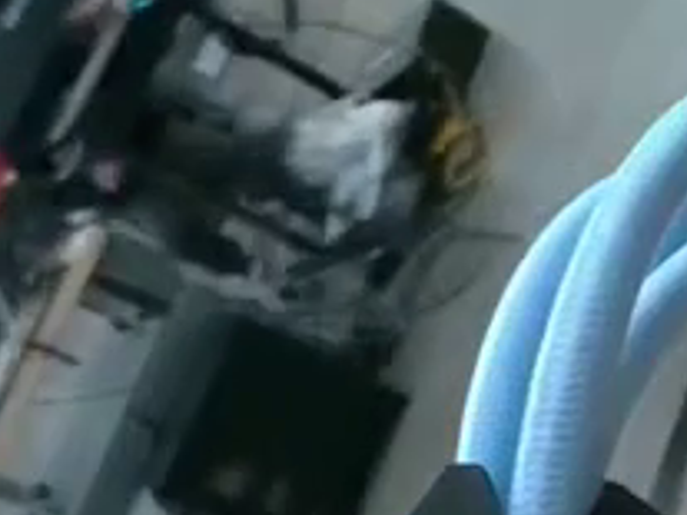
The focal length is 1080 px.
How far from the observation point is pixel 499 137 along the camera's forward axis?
8.873ft

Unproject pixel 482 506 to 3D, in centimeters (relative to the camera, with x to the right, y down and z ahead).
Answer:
(1.2, 2.2, 9.3)

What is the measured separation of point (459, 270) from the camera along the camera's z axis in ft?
8.44

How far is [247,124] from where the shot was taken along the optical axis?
10.940ft

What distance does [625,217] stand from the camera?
0.314 ft

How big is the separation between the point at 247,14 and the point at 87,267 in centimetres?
138.3

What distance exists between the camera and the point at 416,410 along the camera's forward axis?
2.49 meters

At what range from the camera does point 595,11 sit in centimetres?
254.8

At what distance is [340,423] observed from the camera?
2.57 metres

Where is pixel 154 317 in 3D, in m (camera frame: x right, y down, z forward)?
(-0.509, 0.170, 3.017)

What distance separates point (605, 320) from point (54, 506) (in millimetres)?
2981

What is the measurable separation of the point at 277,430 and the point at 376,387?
0.26 metres

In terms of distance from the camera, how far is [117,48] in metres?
3.03

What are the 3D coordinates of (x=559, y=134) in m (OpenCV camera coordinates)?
(0.495, -0.276, 2.429)

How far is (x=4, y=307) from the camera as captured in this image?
9.565ft
